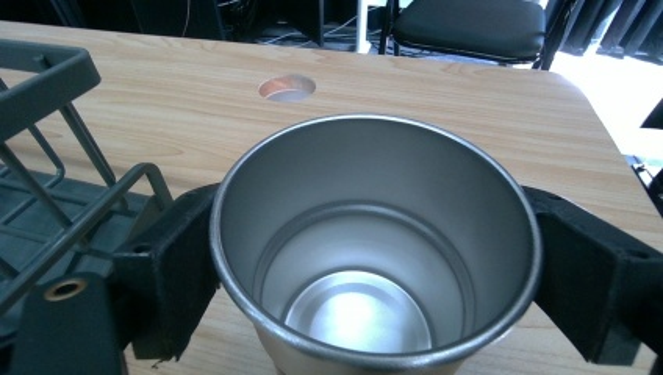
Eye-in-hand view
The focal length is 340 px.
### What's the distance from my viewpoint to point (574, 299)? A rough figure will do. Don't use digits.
three inches

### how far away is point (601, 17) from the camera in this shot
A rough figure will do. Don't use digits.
sixty-two inches

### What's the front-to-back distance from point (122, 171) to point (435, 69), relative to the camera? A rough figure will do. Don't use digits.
four inches

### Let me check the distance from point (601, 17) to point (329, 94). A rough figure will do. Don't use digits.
seventy-seven inches

